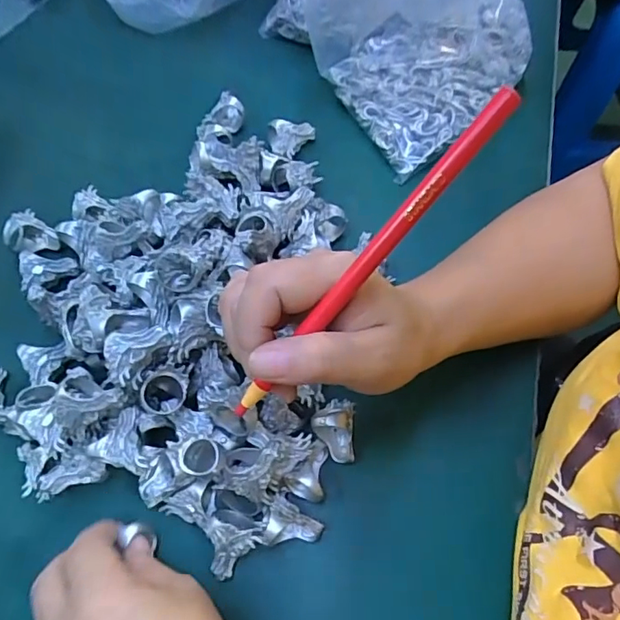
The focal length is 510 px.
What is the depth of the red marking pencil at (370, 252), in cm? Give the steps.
Edge pixels: (516, 90), (238, 414)
Actual size parallel to the image plane ~ 17.4 cm
Apparent size = sqrt((516 - 238)**2 + (414 - 90)**2) = 427 px
Depth = focal length * actual size / apparent size = 510 * 17.4 / 427 = 20.8 cm
